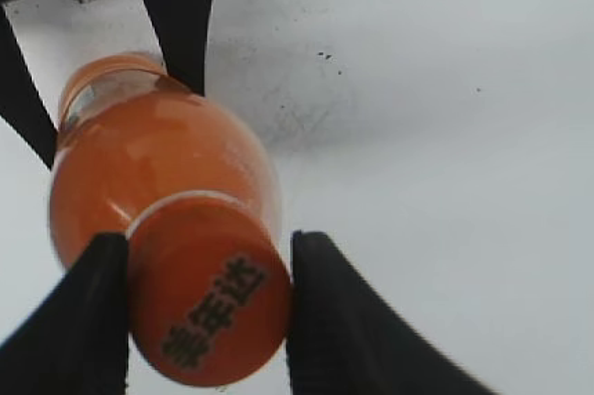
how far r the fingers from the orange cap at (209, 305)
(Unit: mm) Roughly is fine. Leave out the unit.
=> 14
